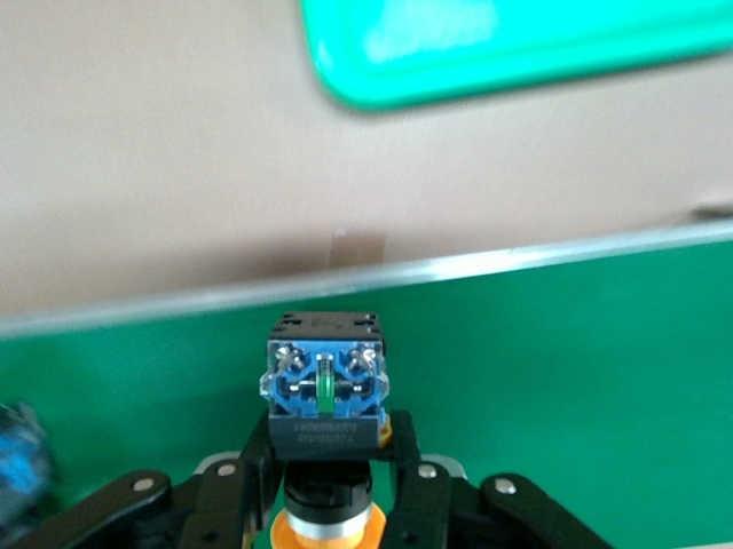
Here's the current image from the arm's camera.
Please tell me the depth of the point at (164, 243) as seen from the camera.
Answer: roughly 24.4 centimetres
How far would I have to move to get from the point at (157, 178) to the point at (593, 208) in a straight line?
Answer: roughly 23.8 centimetres
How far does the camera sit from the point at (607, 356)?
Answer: roughly 19.0 centimetres
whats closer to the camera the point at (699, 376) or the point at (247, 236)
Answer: the point at (699, 376)
